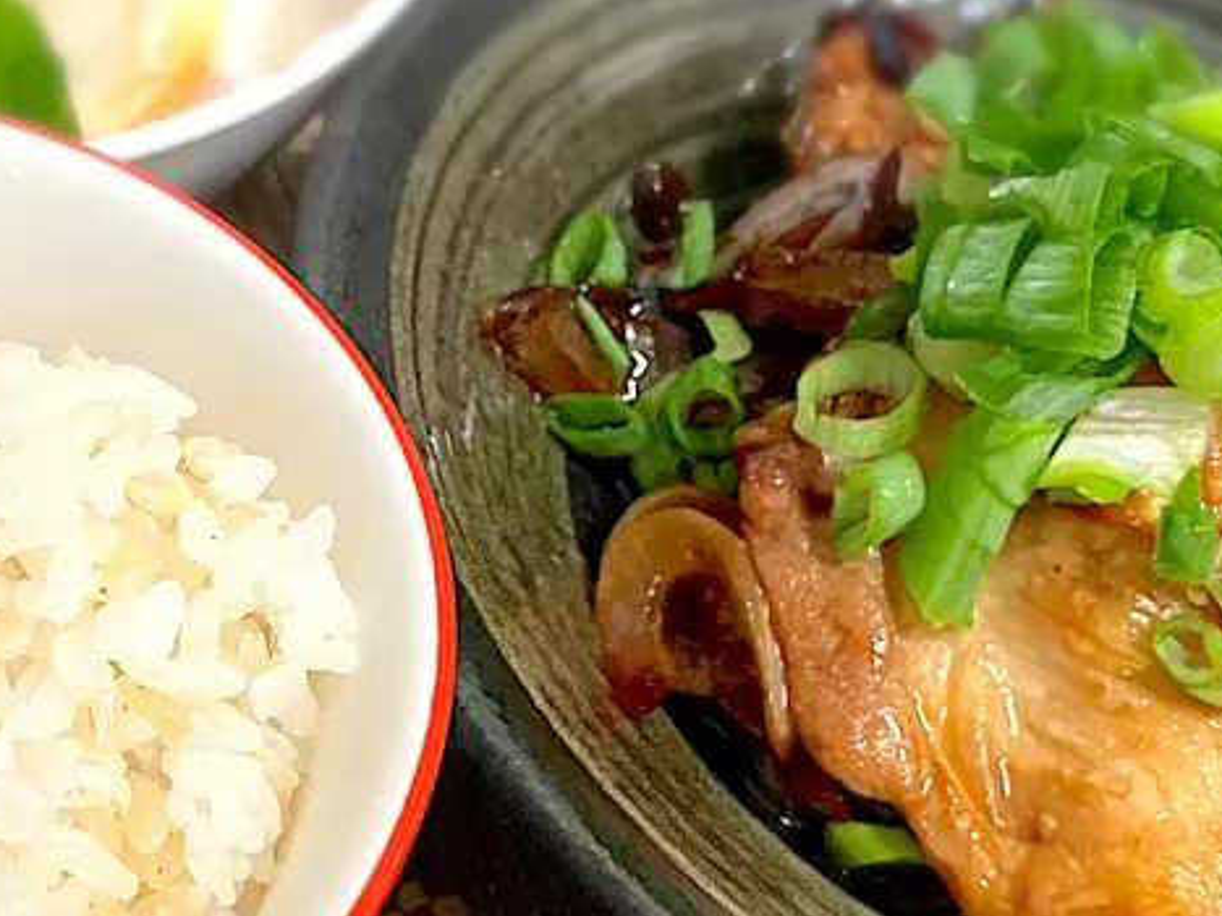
breadth of the chopped green onion at (972, 509)	0.009 metres
the chopped green onion at (972, 509) to the glazed chicken skin at (1045, 739) dist	0.024 metres
measured depth of the sliced onion at (647, 608)	0.288 metres
